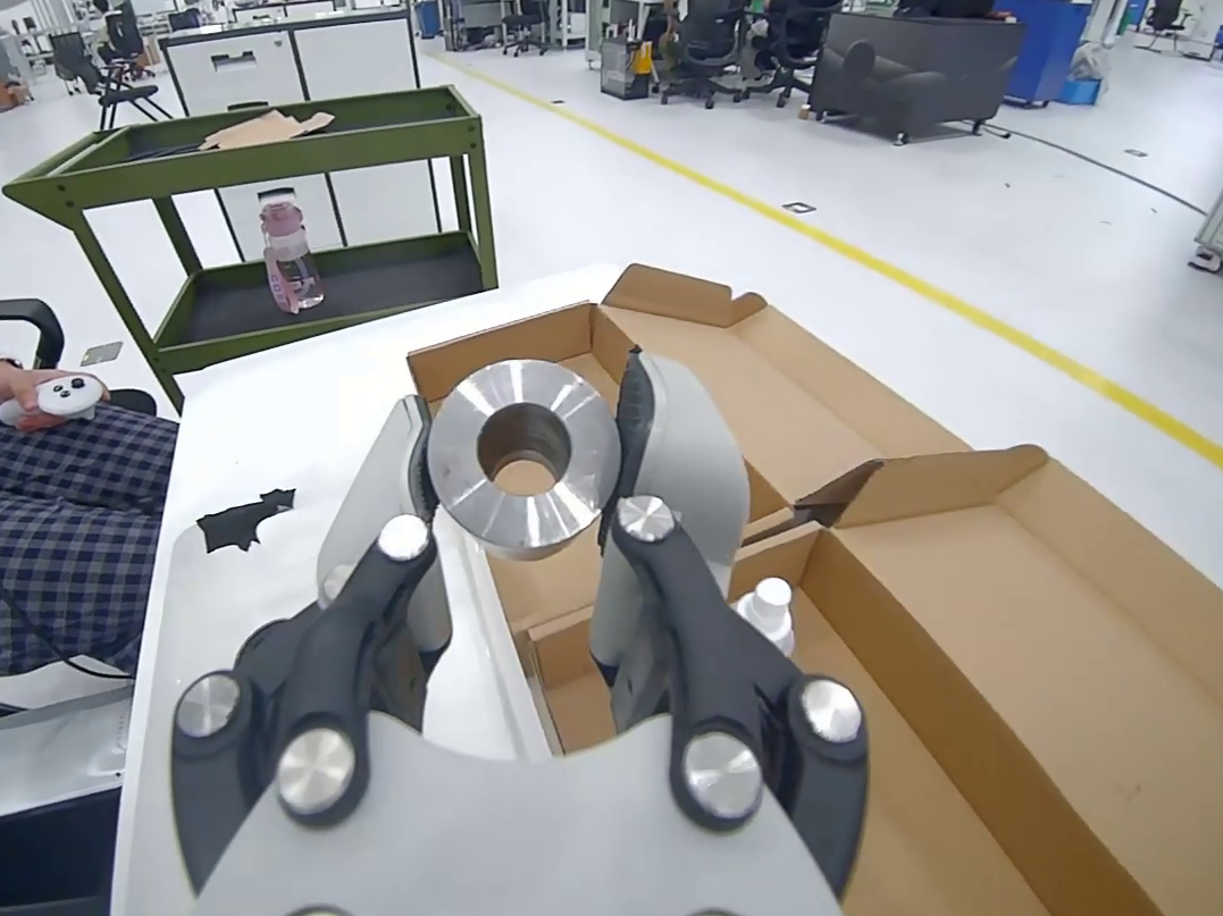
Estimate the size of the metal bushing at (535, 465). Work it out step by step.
Actual size ≈ 3.9 cm
Endpoints: (456, 386), (592, 522)
Size in the image = √((592 - 456)² + (522 - 386)²) = 192 px
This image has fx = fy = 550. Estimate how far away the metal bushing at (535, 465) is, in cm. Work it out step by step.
Distance = focal length × actual size / size in the image = 550 × 3.9 / 192 = 11.2 cm
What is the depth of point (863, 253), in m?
2.03
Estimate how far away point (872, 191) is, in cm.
247.1
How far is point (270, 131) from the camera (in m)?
0.94
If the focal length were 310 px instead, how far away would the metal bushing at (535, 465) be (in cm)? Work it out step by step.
Distance = focal length × actual size / size in the image = 310 × 3.9 / 192 = 6.3 cm
